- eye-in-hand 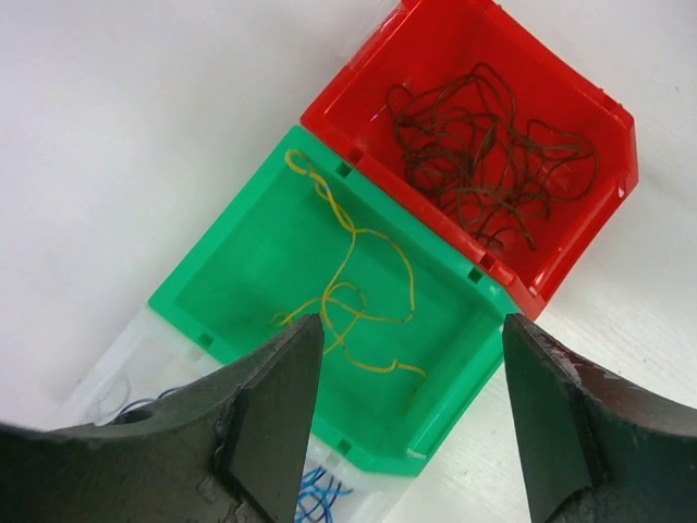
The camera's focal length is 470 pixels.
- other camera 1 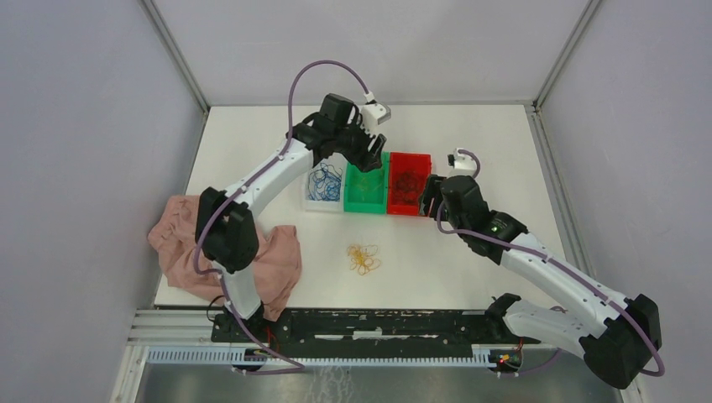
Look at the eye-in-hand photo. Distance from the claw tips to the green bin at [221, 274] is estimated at 16.0 cm.
